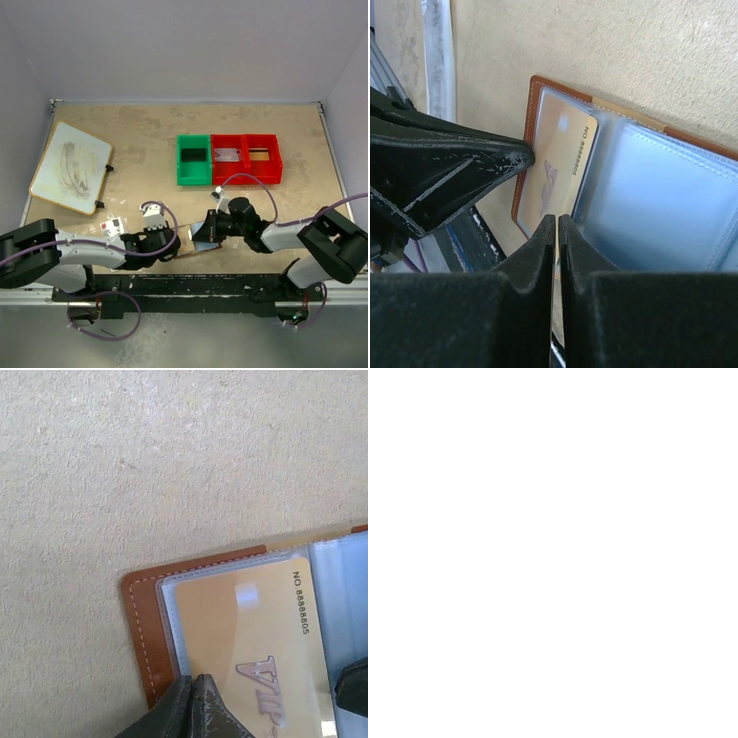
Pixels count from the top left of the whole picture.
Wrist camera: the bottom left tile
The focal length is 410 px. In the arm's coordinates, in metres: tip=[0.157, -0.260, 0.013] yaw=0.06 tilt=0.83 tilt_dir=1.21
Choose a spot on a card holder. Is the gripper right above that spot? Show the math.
Card holder: at (143, 622)
Spot straight below the gripper: (183, 678)
Error right in the image ~ -0.016 m
Error up in the image ~ 0.022 m
Image right, in the arm's axes = (cos(yaw), sin(yaw)) = (cos(0.06), sin(0.06)) = (0.998, 0.060)
Image up, in the arm's axes = (-sin(yaw), cos(yaw)) = (-0.060, 0.998)
Move = error right * image right + error up * image up = -0.016 * (0.998, 0.060) + 0.022 * (-0.060, 0.998) = (-0.017, 0.021) m
New position = tip + move = (0.157, -0.260) + (-0.017, 0.021) = (0.140, -0.239) m
Distance to move = sqrt((-0.017)**2 + 0.021**2) = 0.027 m
Lined up (within 0.02 m)? 0.027 >= 0.02, so no
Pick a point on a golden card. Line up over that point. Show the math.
Golden card: at (252, 665)
Spot straight below the gripper: (183, 678)
Error right in the image ~ 0.024 m
Error up in the image ~ 0.005 m
Image right, in the arm's axes = (cos(yaw), sin(yaw)) = (cos(0.06), sin(0.06)) = (0.998, 0.060)
Image up, in the arm's axes = (-sin(yaw), cos(yaw)) = (-0.060, 0.998)
Move = error right * image right + error up * image up = 0.024 * (0.998, 0.060) + 0.005 * (-0.060, 0.998) = (0.024, 0.006) m
New position = tip + move = (0.157, -0.260) + (0.024, 0.006) = (0.181, -0.254) m
Distance to move = sqrt(0.024**2 + 0.006**2) = 0.025 m
Lined up to begin with (within 0.02 m)? 0.025 >= 0.02, so no
